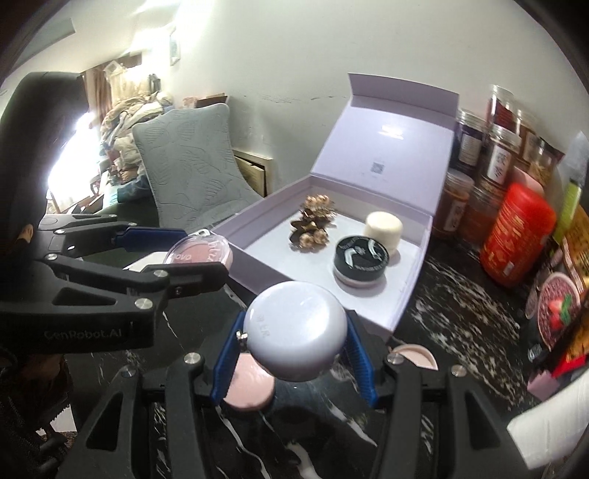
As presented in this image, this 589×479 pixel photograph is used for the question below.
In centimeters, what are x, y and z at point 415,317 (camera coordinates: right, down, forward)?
(14.5, 7.4, 23.2)

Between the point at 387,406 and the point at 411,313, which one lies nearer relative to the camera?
the point at 387,406

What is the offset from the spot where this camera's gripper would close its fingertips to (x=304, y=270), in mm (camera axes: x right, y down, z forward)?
(15, -17, 160)

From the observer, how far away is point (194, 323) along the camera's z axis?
0.752 feet

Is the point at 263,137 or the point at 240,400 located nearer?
the point at 240,400

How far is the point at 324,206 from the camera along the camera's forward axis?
347 mm

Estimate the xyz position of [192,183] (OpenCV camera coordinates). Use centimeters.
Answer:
(-39.9, -28.6, 80.9)

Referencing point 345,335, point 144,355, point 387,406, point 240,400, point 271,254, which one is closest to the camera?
point 387,406

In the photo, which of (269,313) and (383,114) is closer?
(269,313)

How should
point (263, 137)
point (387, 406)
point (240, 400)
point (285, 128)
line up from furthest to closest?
point (263, 137) → point (285, 128) → point (240, 400) → point (387, 406)

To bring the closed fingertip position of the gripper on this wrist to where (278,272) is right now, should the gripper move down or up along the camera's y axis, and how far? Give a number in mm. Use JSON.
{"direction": "up", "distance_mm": 20}

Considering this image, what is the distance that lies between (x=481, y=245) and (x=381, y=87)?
35.9 centimetres

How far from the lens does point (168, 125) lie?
0.701 meters

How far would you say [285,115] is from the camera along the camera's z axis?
2.432ft

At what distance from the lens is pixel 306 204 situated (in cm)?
35.1

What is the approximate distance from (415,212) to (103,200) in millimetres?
2192

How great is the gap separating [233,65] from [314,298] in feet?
3.983

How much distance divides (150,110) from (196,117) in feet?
5.033

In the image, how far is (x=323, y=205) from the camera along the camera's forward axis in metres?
0.346

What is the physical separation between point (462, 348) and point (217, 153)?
1.009 meters

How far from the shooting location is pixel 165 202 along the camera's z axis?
2.475 ft

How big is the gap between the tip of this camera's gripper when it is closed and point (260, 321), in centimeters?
3.6

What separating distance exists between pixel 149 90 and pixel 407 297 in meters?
3.168

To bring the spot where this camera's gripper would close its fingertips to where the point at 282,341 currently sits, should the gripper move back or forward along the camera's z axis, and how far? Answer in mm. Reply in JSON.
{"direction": "back", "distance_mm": 40}

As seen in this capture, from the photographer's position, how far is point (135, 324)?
6.7cm

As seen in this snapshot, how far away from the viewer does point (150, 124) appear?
25.22 inches

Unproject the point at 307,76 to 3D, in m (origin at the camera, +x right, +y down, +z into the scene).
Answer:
(0.048, -0.590, 0.575)
